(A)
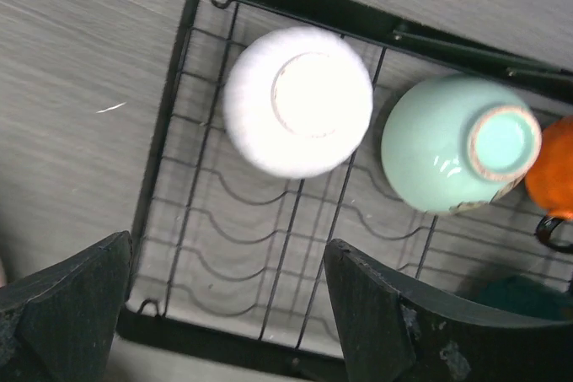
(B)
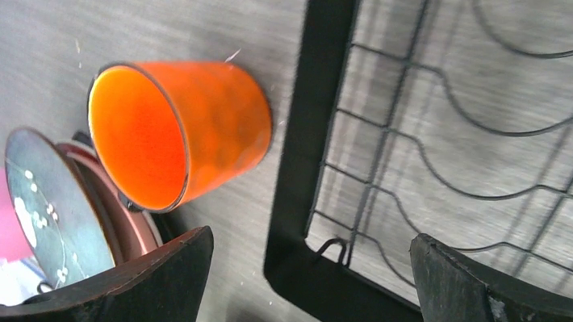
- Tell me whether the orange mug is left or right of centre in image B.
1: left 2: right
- 1
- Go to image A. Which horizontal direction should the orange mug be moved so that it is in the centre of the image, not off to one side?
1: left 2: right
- 1
